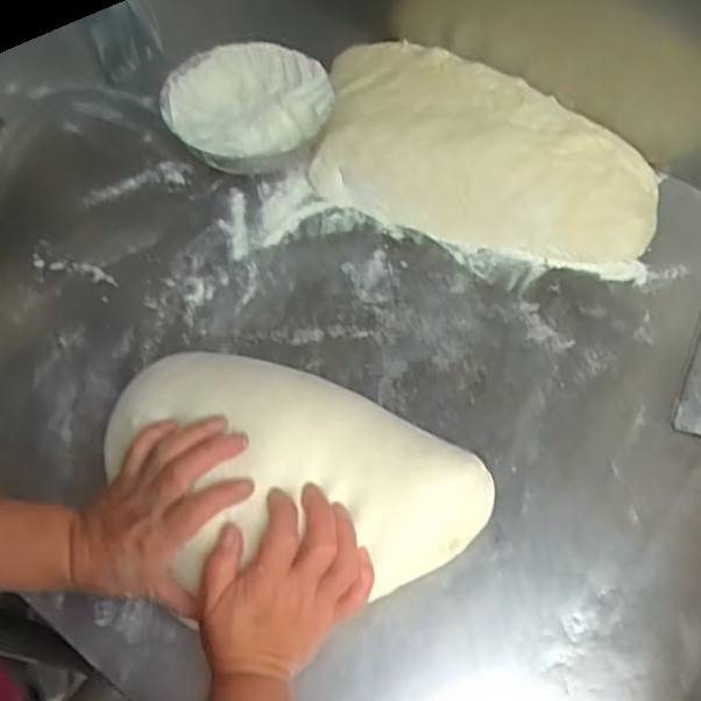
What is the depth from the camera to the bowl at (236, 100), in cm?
80.3
